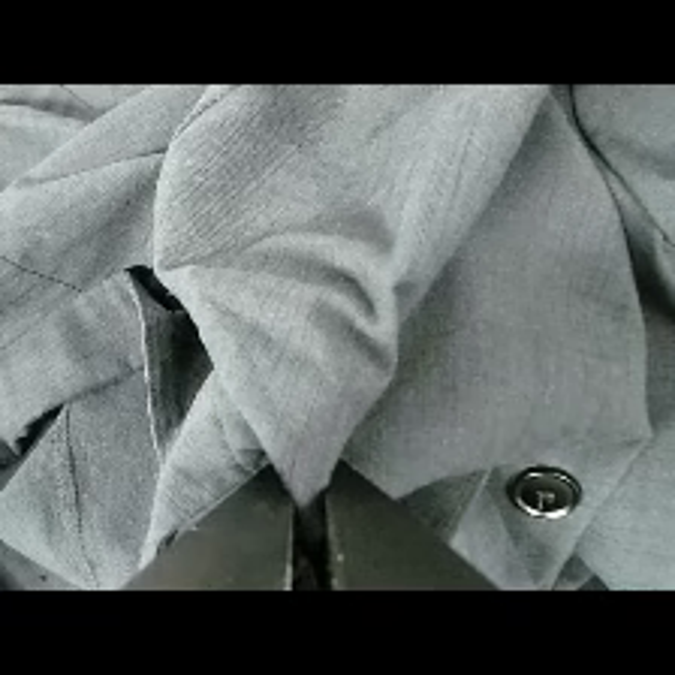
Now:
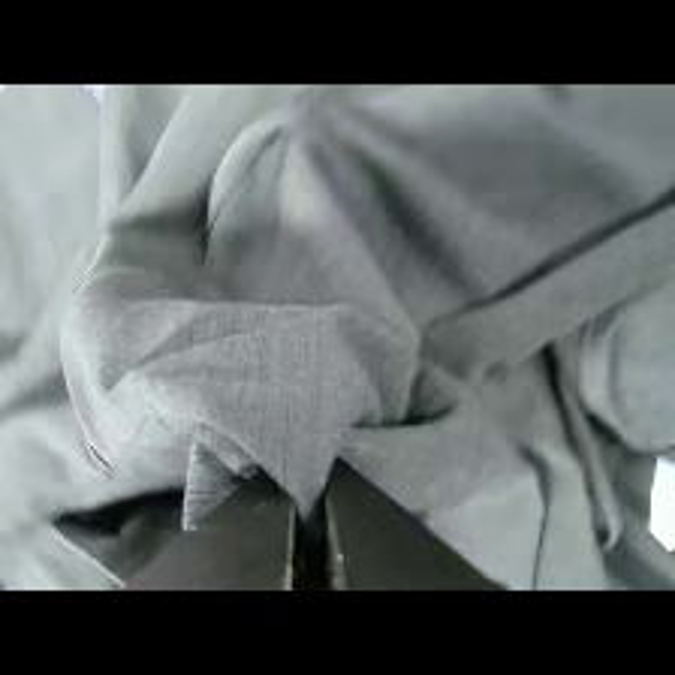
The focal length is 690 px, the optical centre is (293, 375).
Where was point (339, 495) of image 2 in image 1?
on the gripper
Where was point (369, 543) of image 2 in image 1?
on the gripper
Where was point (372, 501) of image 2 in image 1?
on the gripper
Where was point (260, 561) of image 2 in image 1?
on the gripper
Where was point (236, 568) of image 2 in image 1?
on the gripper
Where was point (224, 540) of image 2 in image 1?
on the gripper
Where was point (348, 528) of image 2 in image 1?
on the gripper
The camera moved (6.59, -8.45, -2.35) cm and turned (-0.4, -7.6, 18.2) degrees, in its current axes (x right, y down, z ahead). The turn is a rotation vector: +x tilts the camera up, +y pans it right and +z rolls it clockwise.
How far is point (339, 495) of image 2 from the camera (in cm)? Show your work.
In image 1: it moves with the camera, so can't triangulate
Depth by eye: about 13.5 cm
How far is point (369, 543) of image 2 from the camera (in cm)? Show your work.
In image 1: it moves with the camera, so can't triangulate
Depth by eye: about 11.5 cm
